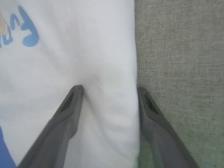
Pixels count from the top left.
### Report the depth value at the surface at (199,51). (in mm) No need to be exact. Format: JSON
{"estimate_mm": 91}

### How far from the camera would you say the surface at (219,18) is? (in mm) No need to be exact. Format: JSON
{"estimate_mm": 88}

### If I'm looking through this camera, how far away is the surface at (210,37)? (in mm) No need to be exact. Format: JSON
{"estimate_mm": 89}

